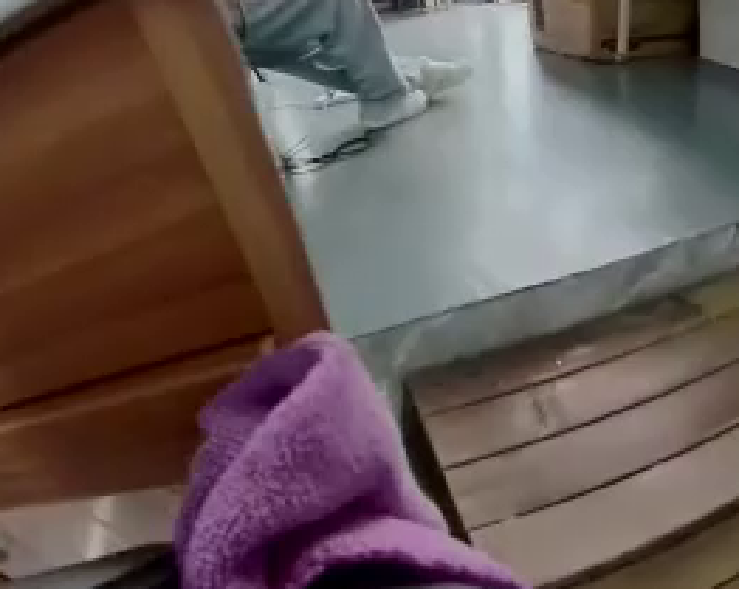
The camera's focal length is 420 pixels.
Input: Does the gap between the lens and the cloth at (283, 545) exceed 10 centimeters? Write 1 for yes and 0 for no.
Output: 0
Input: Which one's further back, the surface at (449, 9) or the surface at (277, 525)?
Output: surface at (449, 9)
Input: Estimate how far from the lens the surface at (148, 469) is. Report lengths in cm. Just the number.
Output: 11.3
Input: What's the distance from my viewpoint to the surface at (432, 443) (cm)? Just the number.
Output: 60.9
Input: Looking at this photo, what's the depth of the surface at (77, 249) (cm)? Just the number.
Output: 7.2
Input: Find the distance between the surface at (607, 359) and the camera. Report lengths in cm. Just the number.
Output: 68.6
